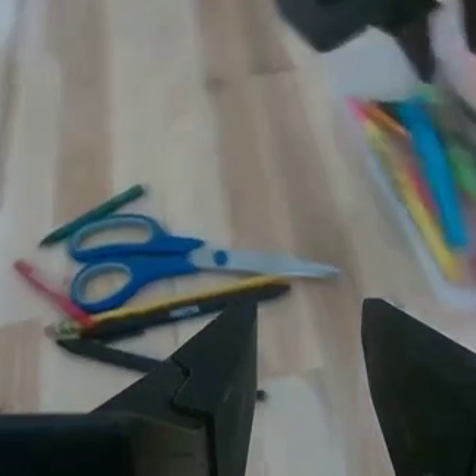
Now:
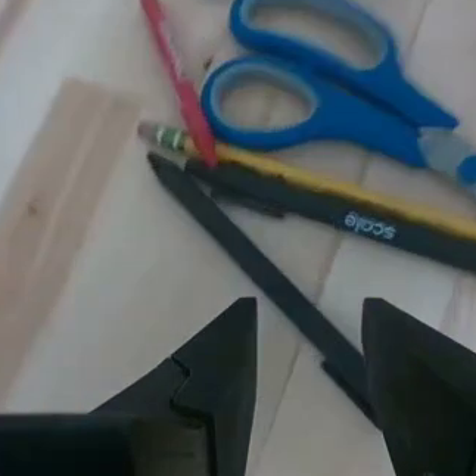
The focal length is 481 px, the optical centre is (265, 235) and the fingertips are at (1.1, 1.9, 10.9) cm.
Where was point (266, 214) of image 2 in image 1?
[134, 336]
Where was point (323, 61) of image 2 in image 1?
[125, 248]
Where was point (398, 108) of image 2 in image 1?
[171, 250]
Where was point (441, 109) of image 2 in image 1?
[193, 240]
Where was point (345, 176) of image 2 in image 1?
[164, 295]
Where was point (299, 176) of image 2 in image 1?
[140, 308]
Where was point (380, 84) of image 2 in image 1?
[158, 244]
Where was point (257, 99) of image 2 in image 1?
[101, 283]
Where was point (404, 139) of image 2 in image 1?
[182, 262]
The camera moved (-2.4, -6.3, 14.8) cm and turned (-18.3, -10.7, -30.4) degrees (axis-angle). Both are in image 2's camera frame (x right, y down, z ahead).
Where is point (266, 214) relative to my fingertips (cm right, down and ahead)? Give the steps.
Match in image 1: (134, 336)
Lens distortion: small
Without the rotation = (134, 336) rotated by (18.3, 10.7, 30.4) degrees = (231, 132)
Disparity in y = 132 - 214 = -82 px
Pixels from centre = 132 - 235 = -103 px
Depth = (focal length · move down - pixels from centre · move ahead) / disparity = (481 · (-6.3) - (-103) · 14.8) / (-82) = (-3030.3 - (-1524.4)) / (-82) = -1505.9 / (-82) = 18.4 cm
Right of the camera = (x - centre x) · depth / focal length = (266 - 265) · 18.4 / 481 = 0.0 cm
Down from the camera = (y - centre y) · depth / focal length = (214 - 235) · 18.4 / 481 = -0.8 cm
From the fingertips = (right, down, depth) - fingertips = (0.0, -0.8, 18.4) - (1.1, 1.9, 10.9) = (-1.1, -2.7, 7.5) cm
Between the fingers? no
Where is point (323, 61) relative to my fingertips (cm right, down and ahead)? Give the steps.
Match in image 1: (125, 248)
Lens distortion: small
Without the rotation = (125, 248) rotated by (18.3, 10.7, 30.4) degrees = (263, 47)
Disparity in x = 263 - 323 = -60 px
Pixels from centre = 263 - 265 = -2 px
Depth = (focal length · move right - pixels from centre · move ahead) / disparity = (481 · (-2.4) - (-2) · 14.8) / (-60) = (-1154.4 - (-29.6)) / (-60) = -1124.8 / (-60) = 18.7 cm
Right of the camera = (x - centre x) · depth / focal length = (323 - 265) · 18.7 / 481 = 2.3 cm
Down from the camera = (y - centre y) · depth / focal length = (61 - 235) · 18.7 / 481 = -6.8 cm
From the fingertips = (right, down, depth) - fingertips = (2.3, -6.8, 18.7) - (1.1, 1.9, 10.9) = (1.2, -8.7, 7.8) cm
Between the fingers? no
